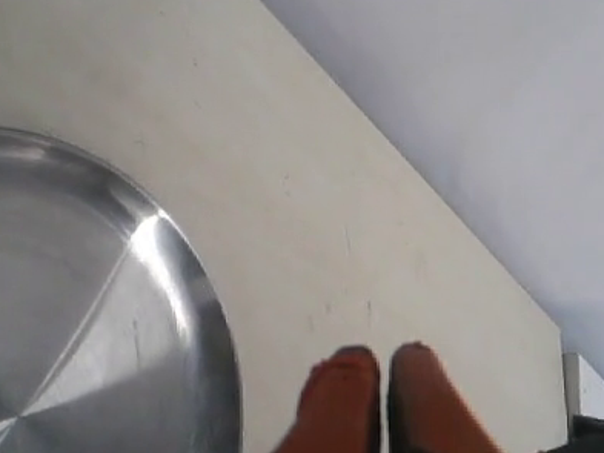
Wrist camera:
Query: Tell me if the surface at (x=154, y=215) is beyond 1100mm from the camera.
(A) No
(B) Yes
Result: A
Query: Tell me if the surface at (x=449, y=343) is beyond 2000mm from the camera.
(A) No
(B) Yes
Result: A
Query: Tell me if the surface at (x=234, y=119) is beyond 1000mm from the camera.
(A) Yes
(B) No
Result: B
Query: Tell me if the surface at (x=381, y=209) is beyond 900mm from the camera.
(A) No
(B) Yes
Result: A
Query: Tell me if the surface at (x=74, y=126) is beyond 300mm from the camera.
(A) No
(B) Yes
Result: B
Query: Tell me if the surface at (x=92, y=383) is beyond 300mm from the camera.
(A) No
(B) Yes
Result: B
